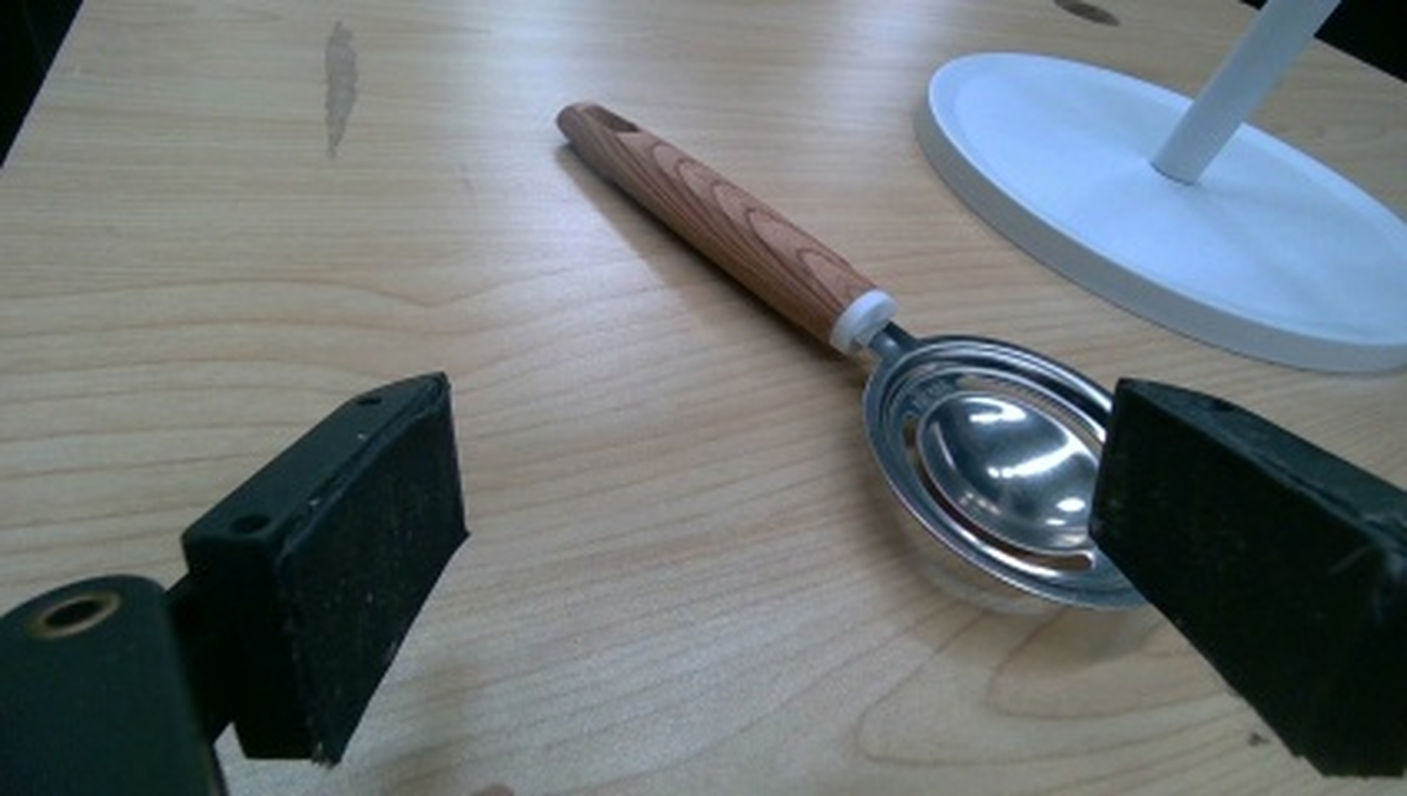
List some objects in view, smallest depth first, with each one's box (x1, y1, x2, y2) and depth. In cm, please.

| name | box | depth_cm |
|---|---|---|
| metal egg separator | [557, 103, 1142, 607] | 15.4 |
| white round stand | [916, 53, 1407, 371] | 25.7 |

